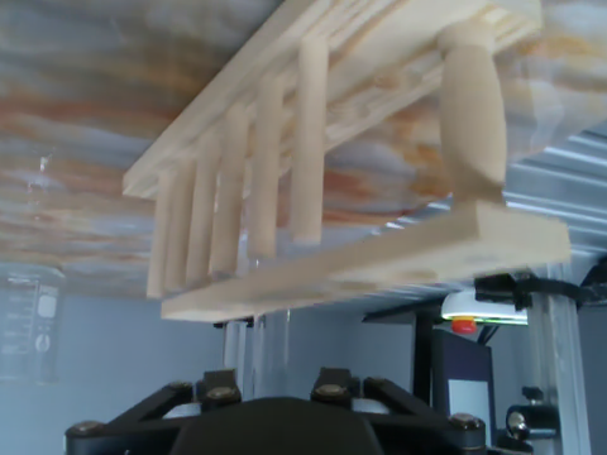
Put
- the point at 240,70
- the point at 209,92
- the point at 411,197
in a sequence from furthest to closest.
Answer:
the point at 411,197, the point at 209,92, the point at 240,70

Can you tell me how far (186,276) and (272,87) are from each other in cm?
9.4

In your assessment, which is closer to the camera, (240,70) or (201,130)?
(240,70)

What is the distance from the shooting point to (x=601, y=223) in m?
0.42

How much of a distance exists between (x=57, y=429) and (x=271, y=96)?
0.87 metres

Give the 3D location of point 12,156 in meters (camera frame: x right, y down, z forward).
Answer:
(-0.159, -0.039, 0.308)

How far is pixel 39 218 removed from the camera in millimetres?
429

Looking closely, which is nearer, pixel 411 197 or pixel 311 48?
pixel 311 48

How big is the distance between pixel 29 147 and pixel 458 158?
8.97 inches

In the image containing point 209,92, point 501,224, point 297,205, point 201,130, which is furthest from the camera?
point 201,130

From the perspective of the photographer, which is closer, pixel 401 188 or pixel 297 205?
pixel 297 205

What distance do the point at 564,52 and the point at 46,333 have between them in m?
0.55

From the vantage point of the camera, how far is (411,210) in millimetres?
396

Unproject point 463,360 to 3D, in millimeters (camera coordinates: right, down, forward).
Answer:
(230, 192, 833)

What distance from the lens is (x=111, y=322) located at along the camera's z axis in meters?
0.97

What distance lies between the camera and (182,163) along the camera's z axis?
28.2cm

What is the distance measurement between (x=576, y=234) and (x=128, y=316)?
0.75 m

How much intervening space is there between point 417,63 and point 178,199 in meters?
0.14

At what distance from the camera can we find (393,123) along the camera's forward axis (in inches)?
10.37

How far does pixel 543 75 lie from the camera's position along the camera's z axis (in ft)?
0.73

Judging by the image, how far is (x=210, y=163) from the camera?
253 millimetres

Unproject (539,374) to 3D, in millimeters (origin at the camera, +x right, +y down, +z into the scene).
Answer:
(198, 124, 491)

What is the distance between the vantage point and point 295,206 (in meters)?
0.18
